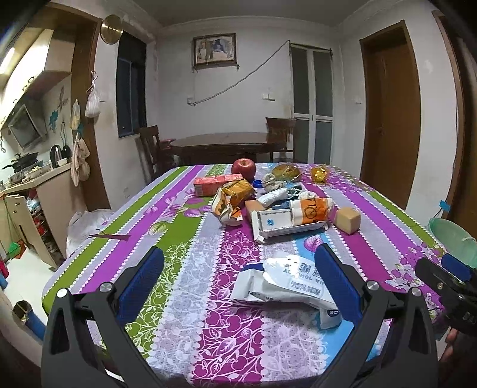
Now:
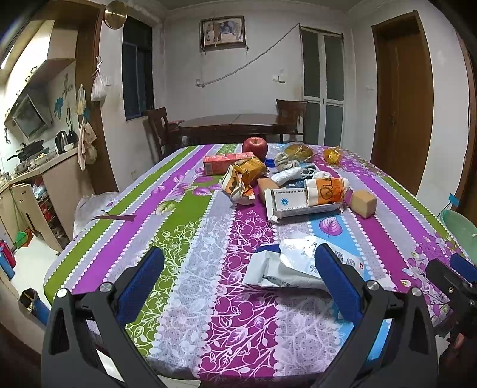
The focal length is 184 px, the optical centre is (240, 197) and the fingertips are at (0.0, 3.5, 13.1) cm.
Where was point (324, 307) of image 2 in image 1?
[307, 319]
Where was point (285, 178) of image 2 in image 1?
[272, 199]
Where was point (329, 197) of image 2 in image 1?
[313, 216]
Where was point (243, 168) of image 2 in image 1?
[231, 190]
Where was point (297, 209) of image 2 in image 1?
[282, 229]
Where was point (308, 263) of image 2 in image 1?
[289, 279]
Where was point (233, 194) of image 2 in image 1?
[222, 216]
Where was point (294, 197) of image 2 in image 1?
[280, 218]
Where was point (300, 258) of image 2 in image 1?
[282, 275]
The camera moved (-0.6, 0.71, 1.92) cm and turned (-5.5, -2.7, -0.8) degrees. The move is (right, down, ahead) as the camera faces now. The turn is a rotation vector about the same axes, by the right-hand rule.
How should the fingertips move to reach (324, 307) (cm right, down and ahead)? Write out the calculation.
Match in image 1: (307, 319)
Lens distortion: too large to triangulate
Depth by eye ≈ 14.3 cm
Right of the camera ≈ 8.4 cm
Down from the camera ≈ 10.9 cm
Offset = (right, down, depth) - fingertips = (8.4, 10.9, 14.3) - (0.0, 3.5, 13.1) = (8.4, 7.4, 1.2) cm
Between the fingers? no
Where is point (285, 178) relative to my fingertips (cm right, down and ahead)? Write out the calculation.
Match in image 1: (272, 199)
Lens distortion: small
With the camera's turn undone = (272, 199) rotated by (5.5, 2.7, 0.8) degrees = (281, 182)
Shift in x = 281 - 285 = -4 px, too small to triangulate
Depth by eye ≈ 35.3 cm
Right of the camera ≈ 9.0 cm
Down from the camera ≈ -3.7 cm
Offset = (right, down, depth) - fingertips = (9.0, -3.7, 35.3) - (0.0, 3.5, 13.1) = (9.0, -7.2, 22.2) cm
Between the fingers? no
